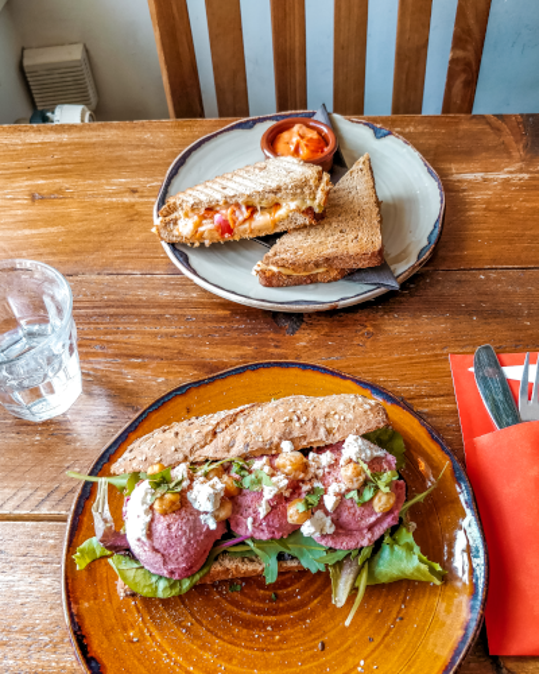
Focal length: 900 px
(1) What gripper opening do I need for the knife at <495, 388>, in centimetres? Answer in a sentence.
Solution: A grasp on the knife at <495, 388> requires a jaw opening of about 2.1cm.
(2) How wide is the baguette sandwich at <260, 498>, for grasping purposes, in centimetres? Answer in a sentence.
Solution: Measured across, the baguette sandwich at <260, 498> comes to 11.2cm.
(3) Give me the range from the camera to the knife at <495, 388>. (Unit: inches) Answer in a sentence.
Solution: Seen from the camera, the knife at <495, 388> lies at a depth of 25.9in.
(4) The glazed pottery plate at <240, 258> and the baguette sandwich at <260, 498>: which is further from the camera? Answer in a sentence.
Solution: Comparing how far the glazed pottery plate at <240, 258> and the baguette sandwich at <260, 498> are from the camera, the farther is the glazed pottery plate.
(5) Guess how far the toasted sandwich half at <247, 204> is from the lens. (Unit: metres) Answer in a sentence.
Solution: Relative to the camera, the toasted sandwich half at <247, 204> sits at a depth of 0.832m.
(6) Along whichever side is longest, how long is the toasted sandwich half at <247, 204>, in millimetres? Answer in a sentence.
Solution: At its longest, the toasted sandwich half at <247, 204> measures roughly 165mm.
